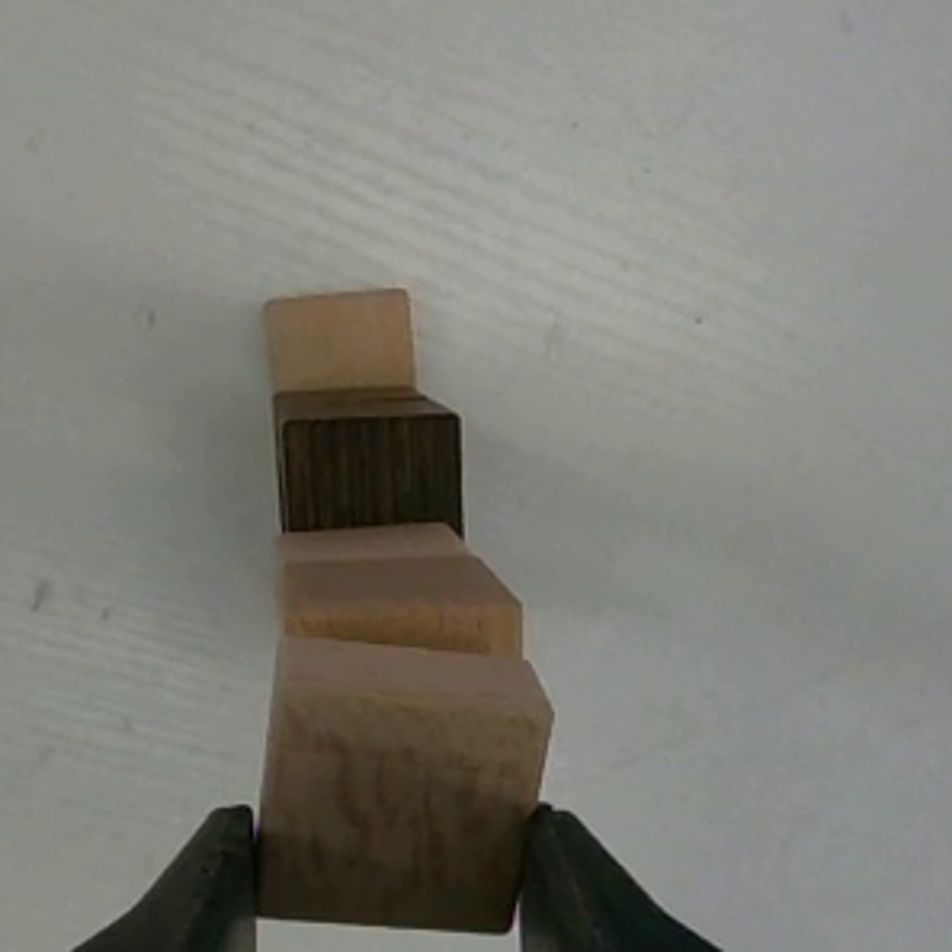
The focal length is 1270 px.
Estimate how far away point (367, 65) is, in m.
0.26
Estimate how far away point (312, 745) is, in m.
0.14
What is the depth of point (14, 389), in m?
0.27
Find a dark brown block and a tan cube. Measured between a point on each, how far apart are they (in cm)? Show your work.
Dark brown block: pixel (363, 456), depth: about 20.7 cm
Tan cube: pixel (405, 754), depth: about 14.0 cm
Offset in the image plane: about 4.4 cm
Depth offset = 20.7 - 14.0 = 6.7 cm
Total distance = sqrt(offset in the image plane^2 + depth offset^2) = sqrt(4.4^2 + 6.7^2) = 8.0 cm
